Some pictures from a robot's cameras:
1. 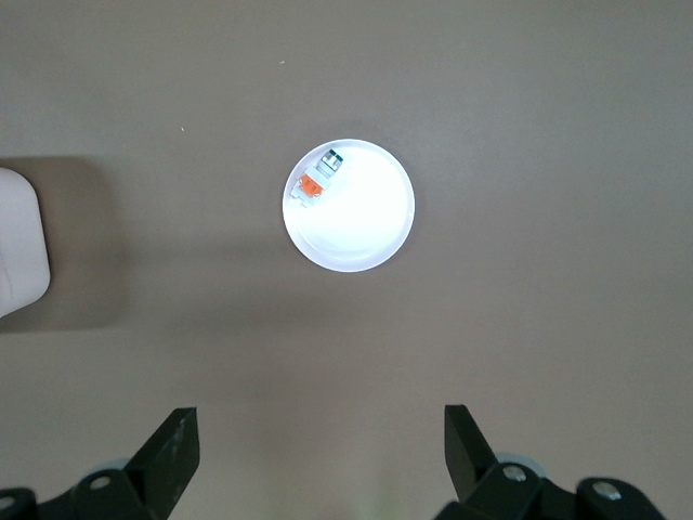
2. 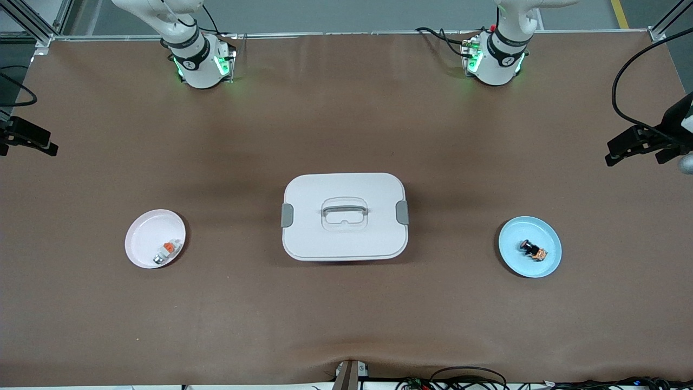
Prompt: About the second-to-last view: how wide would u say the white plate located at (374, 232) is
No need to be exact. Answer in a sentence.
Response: The real-world width of the white plate located at (374, 232) is close to 7 inches.

